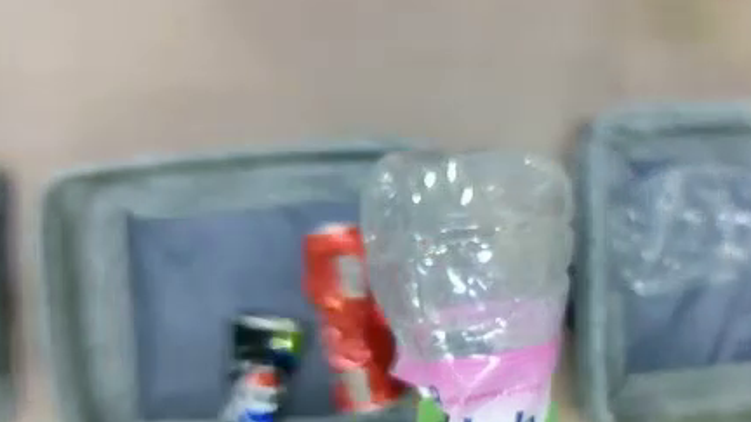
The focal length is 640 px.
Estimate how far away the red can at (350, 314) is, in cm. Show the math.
Actual size ~ 12.4 cm
Edges: (328, 224), (374, 409)
Apparent size = sqrt((374 - 328)**2 + (409 - 224)**2) = 191 px
Depth = focal length * actual size / apparent size = 640 * 12.4 / 191 = 41.5 cm
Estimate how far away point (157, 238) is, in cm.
44.9
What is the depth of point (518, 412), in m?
0.122
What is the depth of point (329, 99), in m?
0.453
